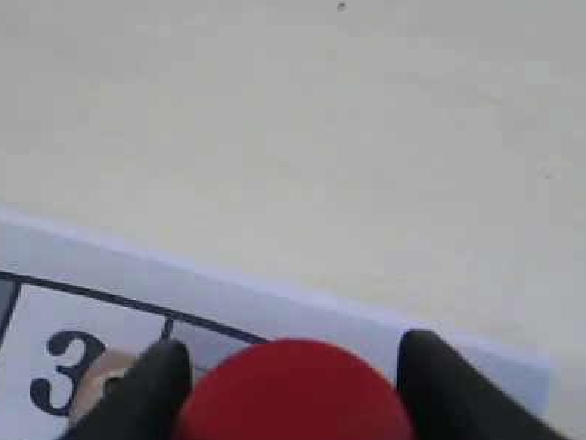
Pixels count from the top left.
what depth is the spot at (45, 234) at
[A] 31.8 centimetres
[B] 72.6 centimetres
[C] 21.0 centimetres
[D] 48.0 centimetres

C

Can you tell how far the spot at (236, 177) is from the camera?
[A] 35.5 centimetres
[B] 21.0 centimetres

B

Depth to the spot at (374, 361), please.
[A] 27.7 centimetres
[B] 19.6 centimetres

B

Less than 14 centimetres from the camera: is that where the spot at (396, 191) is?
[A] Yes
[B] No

B

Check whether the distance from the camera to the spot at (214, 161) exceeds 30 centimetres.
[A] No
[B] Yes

A

